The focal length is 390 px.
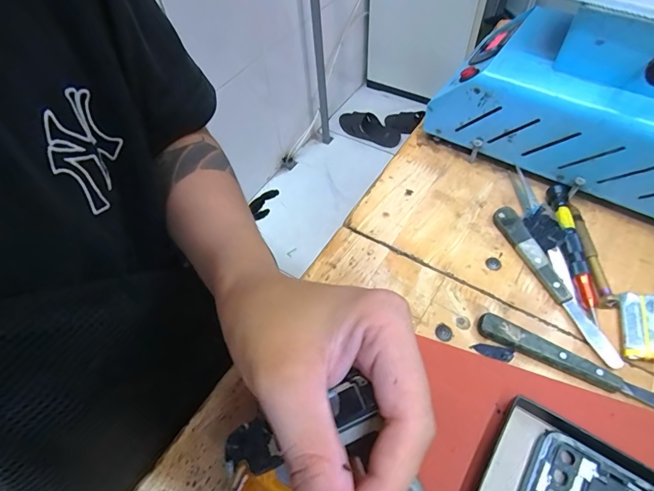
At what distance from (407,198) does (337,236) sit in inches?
2.91

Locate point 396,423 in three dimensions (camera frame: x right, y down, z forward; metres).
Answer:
(0.025, 0.064, 0.141)

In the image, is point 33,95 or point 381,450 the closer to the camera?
point 381,450

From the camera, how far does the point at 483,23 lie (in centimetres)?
167.5

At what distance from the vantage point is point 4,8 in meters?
0.182

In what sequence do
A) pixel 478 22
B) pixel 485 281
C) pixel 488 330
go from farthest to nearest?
pixel 478 22 → pixel 485 281 → pixel 488 330

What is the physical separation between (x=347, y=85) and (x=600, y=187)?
5.289 feet

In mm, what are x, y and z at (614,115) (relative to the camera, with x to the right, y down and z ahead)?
(200, -90, 271)

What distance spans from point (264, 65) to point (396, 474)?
1412 millimetres

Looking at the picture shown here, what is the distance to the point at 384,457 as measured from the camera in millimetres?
137

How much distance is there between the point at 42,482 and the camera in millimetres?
205

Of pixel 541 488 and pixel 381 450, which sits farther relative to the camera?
pixel 541 488

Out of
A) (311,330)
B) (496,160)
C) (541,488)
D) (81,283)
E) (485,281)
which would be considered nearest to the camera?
(311,330)

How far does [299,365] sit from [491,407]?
141 millimetres

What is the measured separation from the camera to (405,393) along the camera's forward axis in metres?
0.145

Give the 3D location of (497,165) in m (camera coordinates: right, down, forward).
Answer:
(0.153, -0.072, 0.353)

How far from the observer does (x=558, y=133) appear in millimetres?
300

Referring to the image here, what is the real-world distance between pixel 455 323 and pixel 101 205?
248 mm

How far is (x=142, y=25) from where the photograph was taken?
27.6 cm

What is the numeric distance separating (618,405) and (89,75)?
366 millimetres

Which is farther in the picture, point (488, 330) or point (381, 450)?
point (488, 330)

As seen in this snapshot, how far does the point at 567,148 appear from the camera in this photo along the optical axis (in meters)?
0.302

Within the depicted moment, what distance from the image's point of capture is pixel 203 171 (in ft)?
1.045
